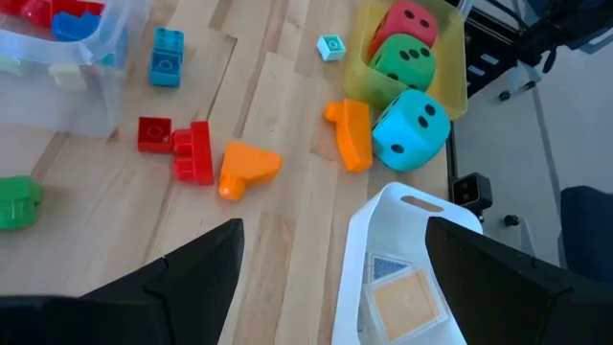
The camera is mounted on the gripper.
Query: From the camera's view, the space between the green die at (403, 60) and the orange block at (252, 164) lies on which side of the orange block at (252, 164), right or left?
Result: right
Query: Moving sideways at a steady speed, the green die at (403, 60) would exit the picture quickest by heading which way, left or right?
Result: right
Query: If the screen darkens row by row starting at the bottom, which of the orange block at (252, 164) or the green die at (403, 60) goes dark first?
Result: the orange block
